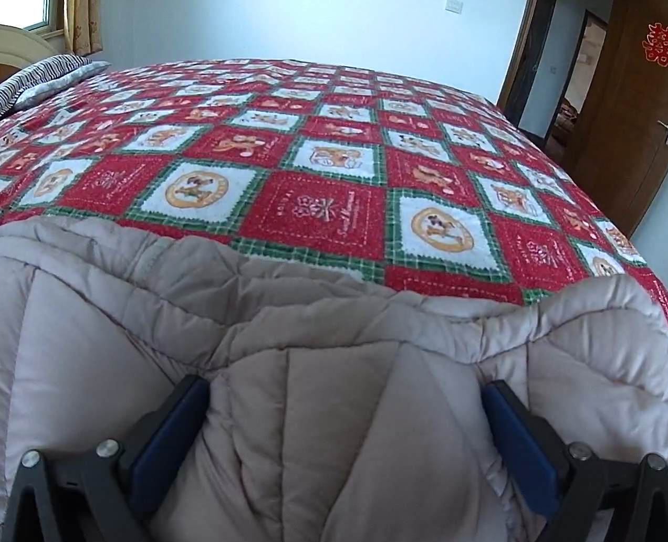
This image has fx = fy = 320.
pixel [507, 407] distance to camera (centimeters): 8.1
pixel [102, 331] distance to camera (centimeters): 10.0
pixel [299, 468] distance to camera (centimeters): 7.3
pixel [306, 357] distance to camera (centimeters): 9.4
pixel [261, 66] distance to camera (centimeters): 78.1
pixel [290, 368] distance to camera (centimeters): 9.2
